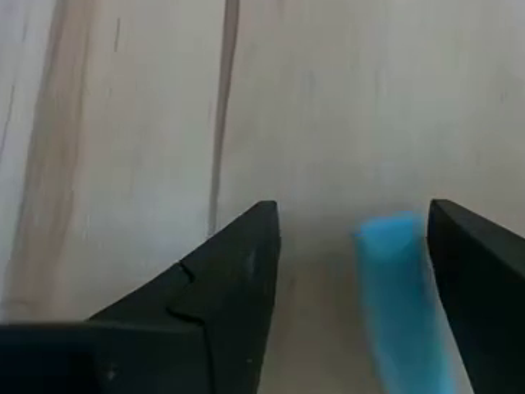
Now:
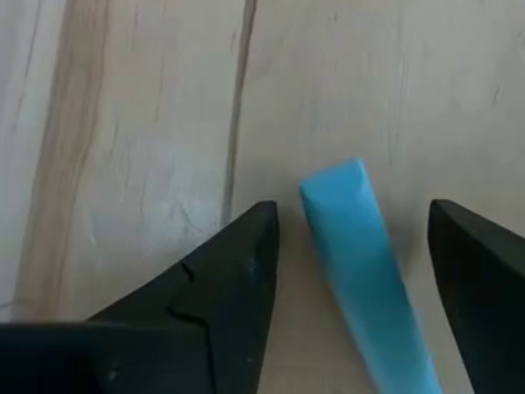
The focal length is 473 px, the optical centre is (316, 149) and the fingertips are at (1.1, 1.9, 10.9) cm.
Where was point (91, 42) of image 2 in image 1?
[66, 120]
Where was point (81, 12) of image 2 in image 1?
[55, 91]
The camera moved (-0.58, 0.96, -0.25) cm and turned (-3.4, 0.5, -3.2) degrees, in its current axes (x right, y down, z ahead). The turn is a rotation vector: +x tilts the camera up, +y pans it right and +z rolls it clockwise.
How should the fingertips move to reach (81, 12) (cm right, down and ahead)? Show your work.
In image 1: (55, 91)
Lens distortion: small
Corrected for the turn = (55, 91) rotated by (3.4, -0.5, 3.2) degrees = (51, 47)
Shift in y = 47 − 12 = 35 px
Pixels from centre = 47 − 149 = -102 px
Depth = (focal length × move down − pixels from centre × move ahead) / shift = (473 × 0.96 − (-102) × (-0.25)) / 35 = (454.08 − 25.5) / 35 = 428.58 / 35 = 12.2 cm
Right of the camera = (x − centre x) × depth / focal length = (81 − 316) × 12.2 / 473 = -6.1 cm
Down from the camera = (y − centre y) × depth / focal length = (12 − 149) × 12.2 / 473 = -3.5 cm
From the fingertips = (right, down, depth) − fingertips = (-6.1, -3.5, 12.2) − (1.1, 1.9, 10.9) = (-7.2, -5.4, 1.3) cm
Is that point where the fingertips would close? no
